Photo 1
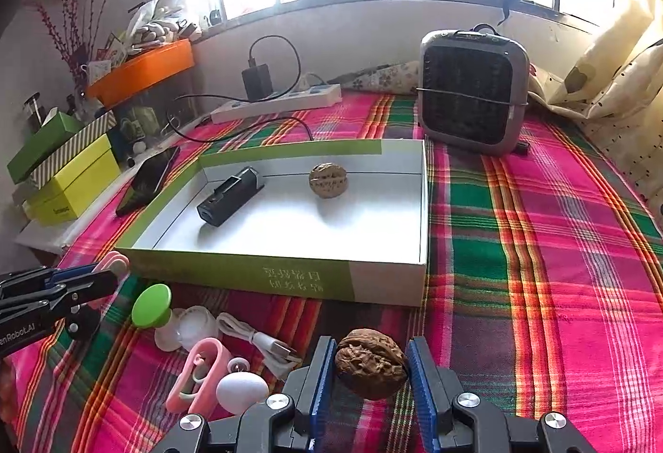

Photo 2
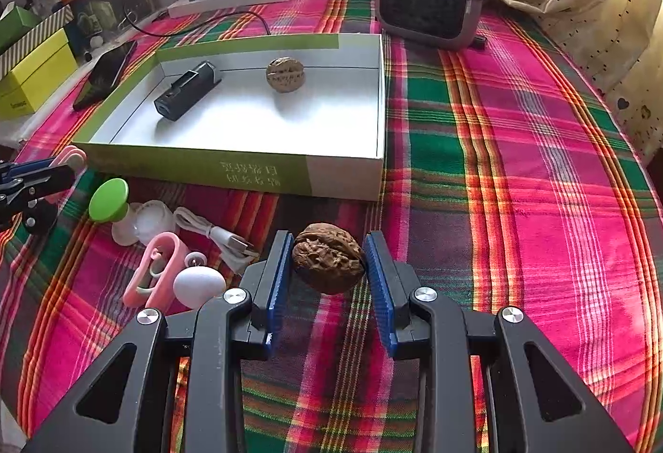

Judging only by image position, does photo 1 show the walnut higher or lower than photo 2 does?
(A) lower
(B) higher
(A) lower
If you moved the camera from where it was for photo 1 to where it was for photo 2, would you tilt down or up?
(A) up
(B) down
(B) down
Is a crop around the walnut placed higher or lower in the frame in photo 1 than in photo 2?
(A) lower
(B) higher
(A) lower
